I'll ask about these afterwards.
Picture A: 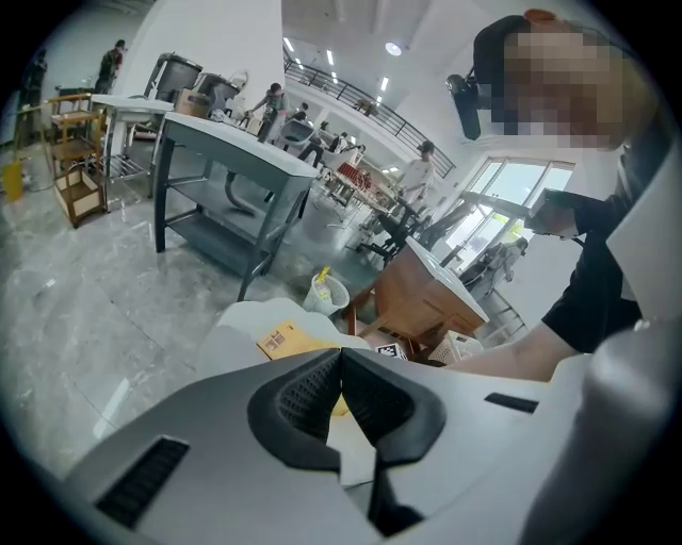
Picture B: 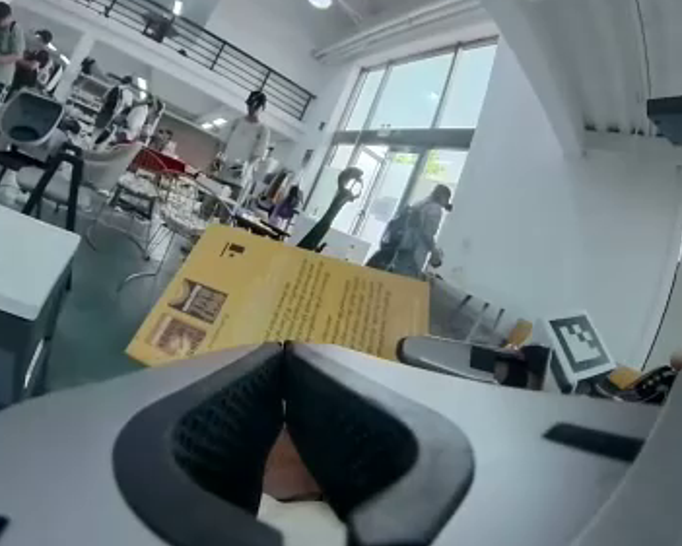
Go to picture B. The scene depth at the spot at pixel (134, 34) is 376.9 cm.
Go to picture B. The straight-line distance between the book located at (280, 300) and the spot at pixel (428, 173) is 489.4 cm.
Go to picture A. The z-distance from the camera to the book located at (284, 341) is 54.0 cm.
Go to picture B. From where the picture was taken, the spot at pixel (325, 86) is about 632.0 cm away.
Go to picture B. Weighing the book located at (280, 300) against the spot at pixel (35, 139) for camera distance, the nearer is the book located at (280, 300).
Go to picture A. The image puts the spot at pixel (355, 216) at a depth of 318.1 cm.
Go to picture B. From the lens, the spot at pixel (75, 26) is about 298.9 cm away.
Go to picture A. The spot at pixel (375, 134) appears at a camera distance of 501.9 cm.
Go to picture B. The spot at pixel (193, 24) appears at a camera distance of 433.0 cm.
